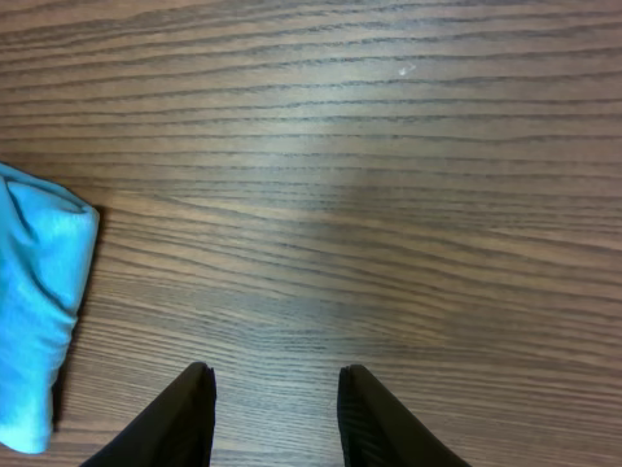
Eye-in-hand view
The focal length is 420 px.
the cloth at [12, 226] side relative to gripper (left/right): left
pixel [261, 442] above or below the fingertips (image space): below
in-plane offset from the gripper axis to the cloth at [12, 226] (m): left 0.16, then down 0.03
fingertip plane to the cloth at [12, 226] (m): 0.15
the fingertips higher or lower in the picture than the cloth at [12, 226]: lower
